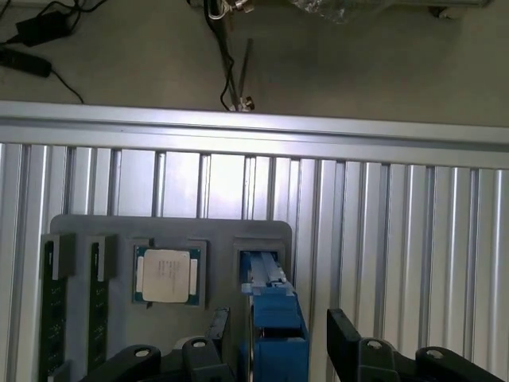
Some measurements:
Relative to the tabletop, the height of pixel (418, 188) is 0.0 cm.
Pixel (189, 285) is 2.2 cm above the tabletop.
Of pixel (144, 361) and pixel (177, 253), pixel (177, 253) is lower.
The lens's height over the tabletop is 27.4 cm.
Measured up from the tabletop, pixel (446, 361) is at 18.4 cm.
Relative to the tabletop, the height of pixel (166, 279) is 2.3 cm.
